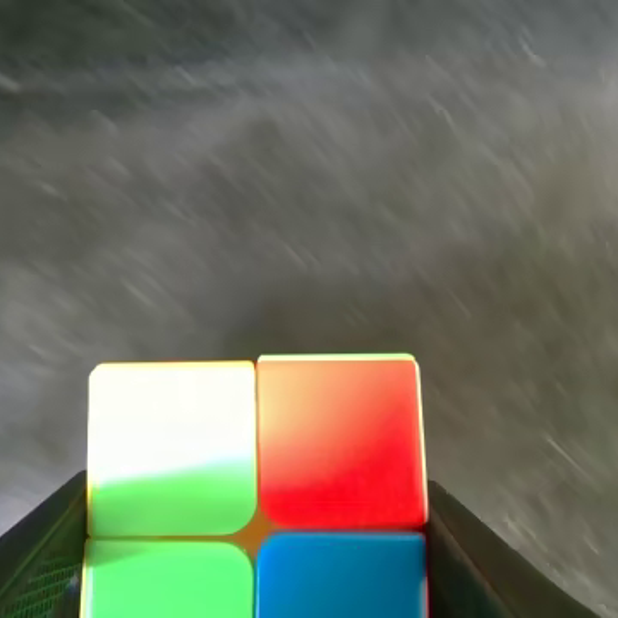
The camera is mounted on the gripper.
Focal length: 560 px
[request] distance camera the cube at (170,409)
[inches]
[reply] It's roughly 3.2 inches from the lens.
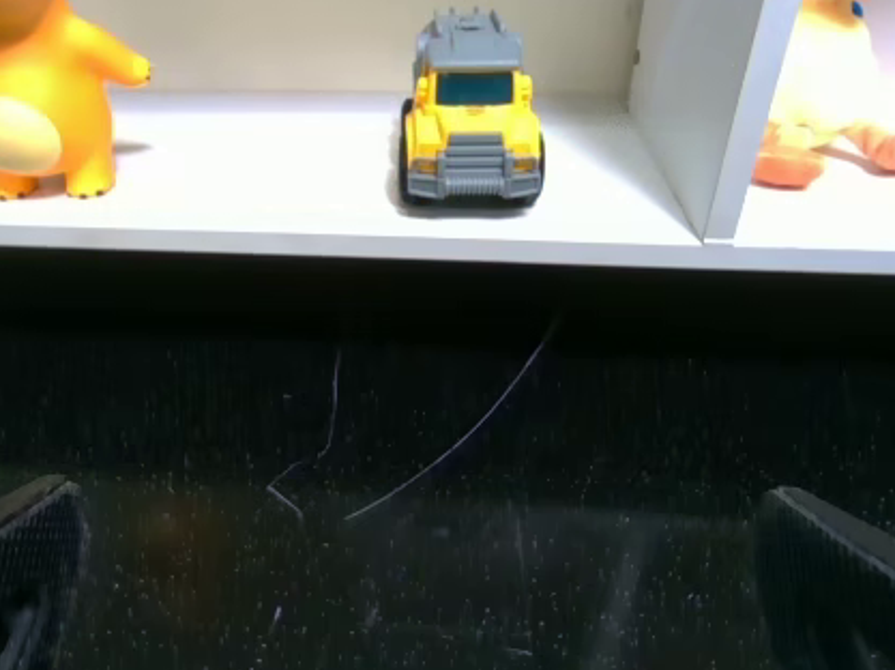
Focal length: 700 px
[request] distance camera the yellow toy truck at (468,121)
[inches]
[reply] It's roughly 11.2 inches from the lens.
